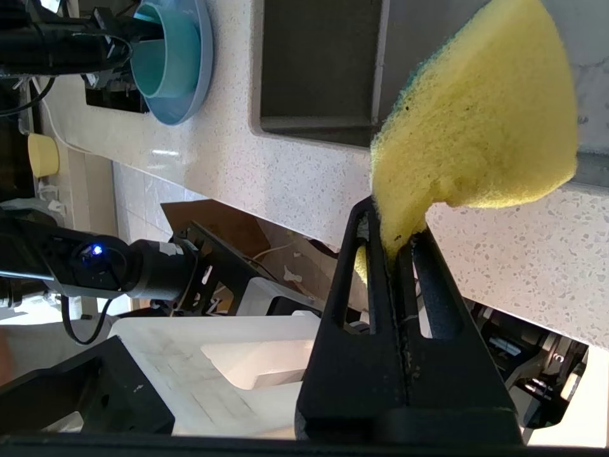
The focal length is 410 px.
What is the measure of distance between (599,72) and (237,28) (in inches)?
15.80

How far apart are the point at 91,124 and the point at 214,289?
516 mm

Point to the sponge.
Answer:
(478, 120)

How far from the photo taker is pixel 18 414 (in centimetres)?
26.0

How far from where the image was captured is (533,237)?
265 mm

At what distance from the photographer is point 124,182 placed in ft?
10.02

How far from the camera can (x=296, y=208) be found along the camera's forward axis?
1.474ft

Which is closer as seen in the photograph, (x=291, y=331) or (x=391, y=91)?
(x=291, y=331)

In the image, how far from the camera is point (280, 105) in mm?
521

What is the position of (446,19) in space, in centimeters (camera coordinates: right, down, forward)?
(18.9, -27.7, 52.4)

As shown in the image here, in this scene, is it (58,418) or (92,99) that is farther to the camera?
(92,99)

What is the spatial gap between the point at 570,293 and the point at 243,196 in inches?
14.81

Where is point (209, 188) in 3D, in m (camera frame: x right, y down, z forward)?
(-0.130, -0.056, 0.581)

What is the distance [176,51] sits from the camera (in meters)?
0.49

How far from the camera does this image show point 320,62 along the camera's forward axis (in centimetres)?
55.9

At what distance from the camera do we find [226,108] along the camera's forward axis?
1.716ft

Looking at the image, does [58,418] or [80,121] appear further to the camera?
[80,121]

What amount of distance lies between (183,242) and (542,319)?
0.53m
